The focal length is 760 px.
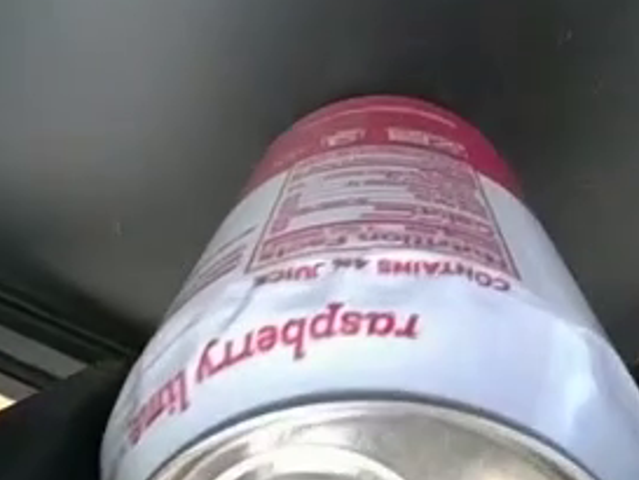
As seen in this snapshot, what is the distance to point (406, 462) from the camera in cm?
7.0

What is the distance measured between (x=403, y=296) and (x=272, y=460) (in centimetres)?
2.0

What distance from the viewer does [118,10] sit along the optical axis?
188 millimetres

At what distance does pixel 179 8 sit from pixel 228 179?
0.145 ft

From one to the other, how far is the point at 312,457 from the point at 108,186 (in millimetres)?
148

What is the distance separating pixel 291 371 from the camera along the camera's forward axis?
0.229 feet

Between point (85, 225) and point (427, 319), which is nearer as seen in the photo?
point (427, 319)

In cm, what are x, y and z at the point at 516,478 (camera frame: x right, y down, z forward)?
(1.8, 2.2, 7.0)

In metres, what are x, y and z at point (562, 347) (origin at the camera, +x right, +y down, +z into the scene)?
(0.024, 0.011, 0.075)

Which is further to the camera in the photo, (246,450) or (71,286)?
(71,286)

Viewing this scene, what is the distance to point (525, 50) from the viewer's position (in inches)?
7.25

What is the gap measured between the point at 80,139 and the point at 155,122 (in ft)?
0.07

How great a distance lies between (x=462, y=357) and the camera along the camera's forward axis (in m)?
0.07

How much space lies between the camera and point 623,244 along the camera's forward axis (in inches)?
7.78

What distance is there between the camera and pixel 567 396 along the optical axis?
0.07 meters

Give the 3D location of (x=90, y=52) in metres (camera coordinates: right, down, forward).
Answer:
(-0.058, -0.047, 0.191)

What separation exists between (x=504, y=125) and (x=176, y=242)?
3.60 inches

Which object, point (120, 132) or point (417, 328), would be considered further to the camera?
point (120, 132)

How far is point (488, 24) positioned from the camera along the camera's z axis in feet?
0.60

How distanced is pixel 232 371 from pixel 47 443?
22mm

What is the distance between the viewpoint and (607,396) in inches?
2.93
